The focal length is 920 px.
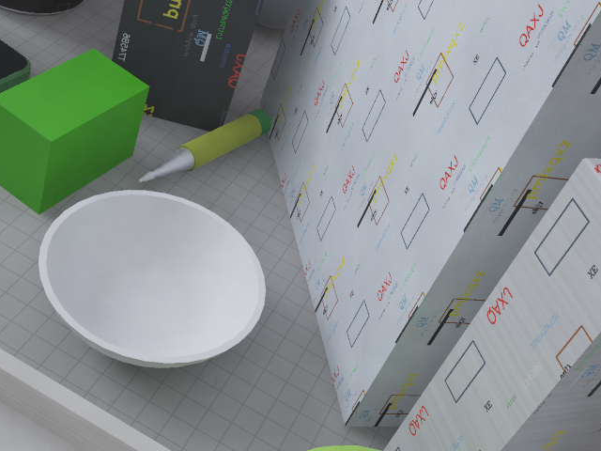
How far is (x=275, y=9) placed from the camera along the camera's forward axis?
1.868 feet

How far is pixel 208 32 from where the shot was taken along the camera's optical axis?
0.462 m

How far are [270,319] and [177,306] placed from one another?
0.148 feet

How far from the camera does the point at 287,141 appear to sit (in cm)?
48.7

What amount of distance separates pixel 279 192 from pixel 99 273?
0.121 metres

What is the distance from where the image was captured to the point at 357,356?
0.385 metres

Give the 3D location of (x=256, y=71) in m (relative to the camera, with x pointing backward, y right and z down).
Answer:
(-0.561, -0.027, -0.094)

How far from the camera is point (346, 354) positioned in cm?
39.5

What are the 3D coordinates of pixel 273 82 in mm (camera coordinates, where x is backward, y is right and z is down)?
(-516, -15, -80)

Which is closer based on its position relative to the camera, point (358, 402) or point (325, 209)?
point (358, 402)

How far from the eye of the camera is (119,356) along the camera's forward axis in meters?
0.352

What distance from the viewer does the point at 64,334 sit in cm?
38.1

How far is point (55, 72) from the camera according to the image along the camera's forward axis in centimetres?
42.8

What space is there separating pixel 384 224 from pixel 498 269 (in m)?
0.056

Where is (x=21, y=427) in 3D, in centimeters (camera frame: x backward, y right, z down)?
(-34.1, -10.4, 7.5)

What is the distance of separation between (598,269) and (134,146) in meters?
0.270

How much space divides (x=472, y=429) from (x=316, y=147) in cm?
17.5

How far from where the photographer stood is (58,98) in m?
0.416

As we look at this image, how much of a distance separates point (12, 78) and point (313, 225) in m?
0.176

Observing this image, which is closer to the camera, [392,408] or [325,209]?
[392,408]
